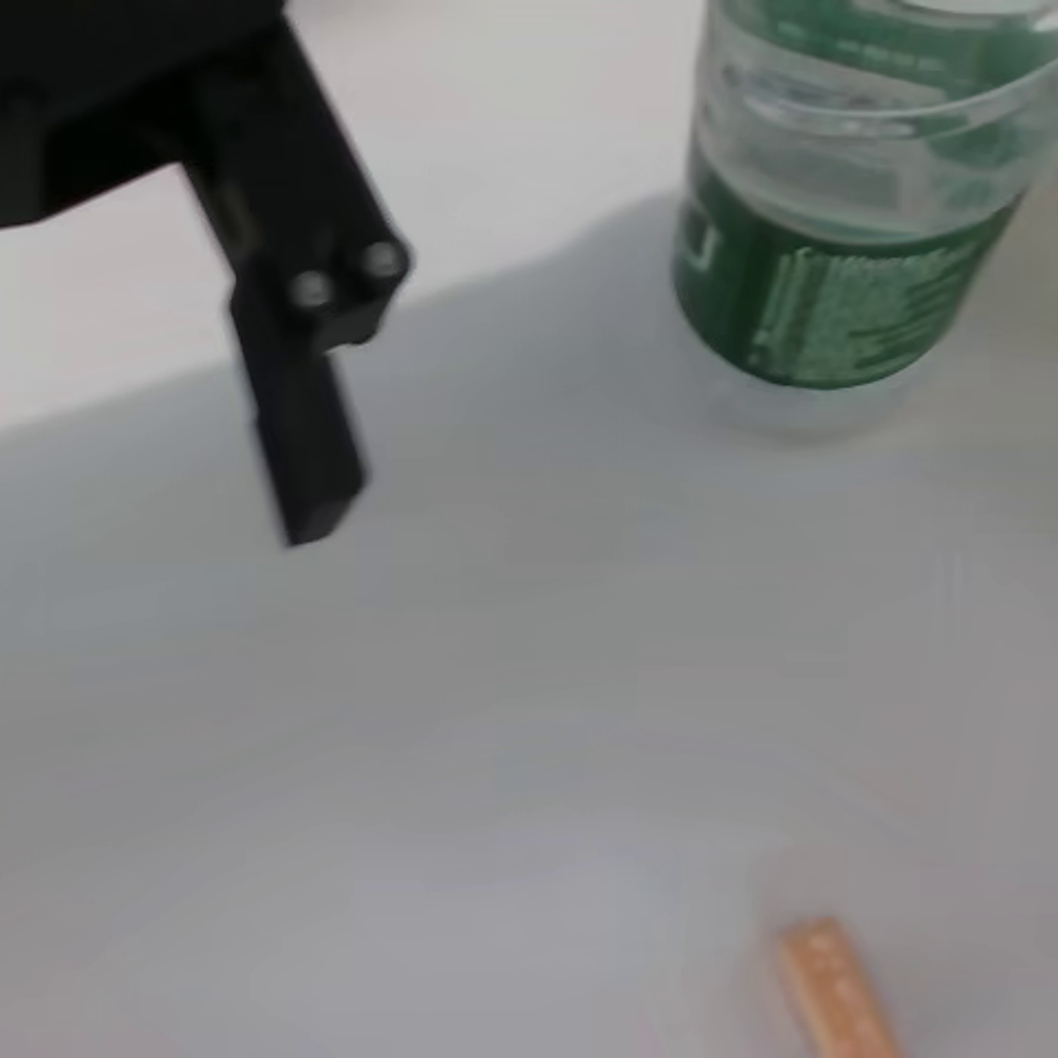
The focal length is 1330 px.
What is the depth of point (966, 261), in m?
0.234
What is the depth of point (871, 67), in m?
0.196
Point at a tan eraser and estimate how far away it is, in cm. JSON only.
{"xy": [832, 992], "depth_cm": 24.0}
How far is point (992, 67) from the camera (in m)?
0.193
